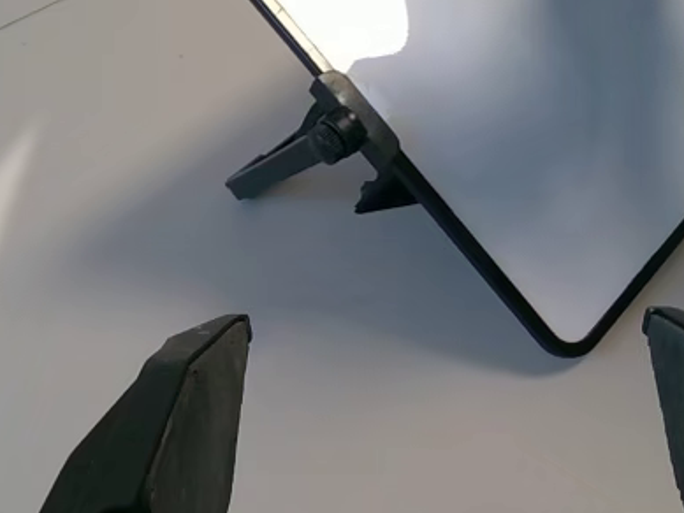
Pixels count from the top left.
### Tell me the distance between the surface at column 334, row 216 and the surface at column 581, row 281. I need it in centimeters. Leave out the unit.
4.4

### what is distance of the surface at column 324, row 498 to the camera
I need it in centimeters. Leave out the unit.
9.2

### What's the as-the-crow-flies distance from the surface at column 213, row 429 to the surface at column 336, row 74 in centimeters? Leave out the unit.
4.4

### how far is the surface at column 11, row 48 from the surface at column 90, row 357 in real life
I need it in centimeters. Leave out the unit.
9.6

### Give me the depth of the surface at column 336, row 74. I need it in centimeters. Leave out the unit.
8.6

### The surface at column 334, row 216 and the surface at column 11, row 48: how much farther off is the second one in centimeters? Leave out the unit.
5.1

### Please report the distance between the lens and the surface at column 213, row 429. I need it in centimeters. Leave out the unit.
6.9

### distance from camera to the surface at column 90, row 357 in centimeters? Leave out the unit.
11.2

